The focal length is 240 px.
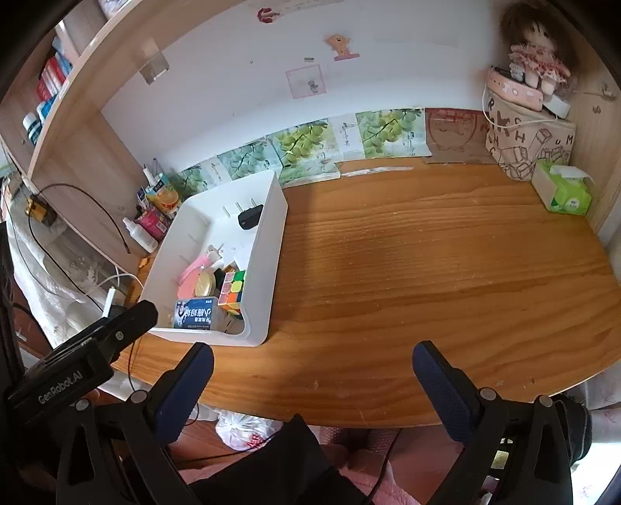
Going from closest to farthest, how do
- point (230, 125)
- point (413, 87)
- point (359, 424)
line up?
point (359, 424) → point (413, 87) → point (230, 125)

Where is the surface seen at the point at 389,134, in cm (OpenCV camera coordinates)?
(17.7, -32.9, 47.8)

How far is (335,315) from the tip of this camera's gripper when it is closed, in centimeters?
20.6

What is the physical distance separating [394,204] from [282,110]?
0.330m

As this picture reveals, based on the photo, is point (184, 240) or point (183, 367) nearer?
point (183, 367)

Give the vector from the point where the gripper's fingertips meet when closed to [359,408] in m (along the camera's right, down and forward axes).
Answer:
(0.055, 0.127, 0.127)

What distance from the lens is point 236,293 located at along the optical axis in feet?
1.075

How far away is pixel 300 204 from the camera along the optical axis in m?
0.480

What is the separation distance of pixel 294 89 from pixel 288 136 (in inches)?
4.97

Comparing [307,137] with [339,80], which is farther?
[307,137]

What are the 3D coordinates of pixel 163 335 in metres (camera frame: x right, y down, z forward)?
(-0.250, 0.102, 0.333)

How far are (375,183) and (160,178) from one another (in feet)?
1.897

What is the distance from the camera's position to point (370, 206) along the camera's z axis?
422mm

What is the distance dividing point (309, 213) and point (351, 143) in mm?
228

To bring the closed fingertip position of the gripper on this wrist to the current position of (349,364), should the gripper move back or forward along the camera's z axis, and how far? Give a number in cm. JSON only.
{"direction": "forward", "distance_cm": 16.0}

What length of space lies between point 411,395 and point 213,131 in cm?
67.6

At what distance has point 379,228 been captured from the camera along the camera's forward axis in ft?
1.277

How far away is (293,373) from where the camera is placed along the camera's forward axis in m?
0.304

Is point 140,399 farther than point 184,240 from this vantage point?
No

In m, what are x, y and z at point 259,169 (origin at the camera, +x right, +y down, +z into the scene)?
(-0.149, -0.285, 0.598)

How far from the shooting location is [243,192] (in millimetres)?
473

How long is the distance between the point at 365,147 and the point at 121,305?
77.0 cm

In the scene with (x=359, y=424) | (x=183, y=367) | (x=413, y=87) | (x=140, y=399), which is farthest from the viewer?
(x=413, y=87)

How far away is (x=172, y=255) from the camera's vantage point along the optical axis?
1.458 ft

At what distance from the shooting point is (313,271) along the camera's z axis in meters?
0.382

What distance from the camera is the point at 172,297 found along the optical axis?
0.428 m

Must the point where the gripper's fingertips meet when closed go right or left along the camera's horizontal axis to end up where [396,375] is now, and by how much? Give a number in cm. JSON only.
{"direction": "right", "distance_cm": 10.0}
